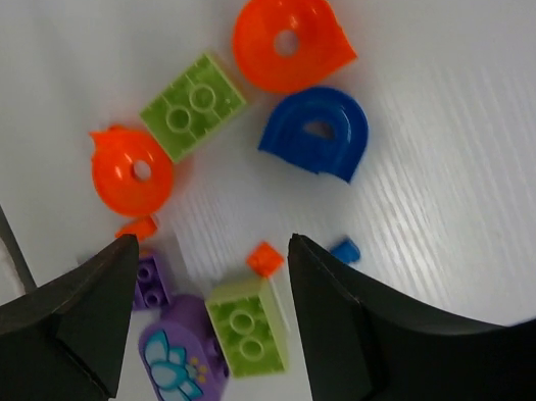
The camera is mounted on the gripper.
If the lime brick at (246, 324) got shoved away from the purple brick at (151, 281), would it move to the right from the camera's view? yes
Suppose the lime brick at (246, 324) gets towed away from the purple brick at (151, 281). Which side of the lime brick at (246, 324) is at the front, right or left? right
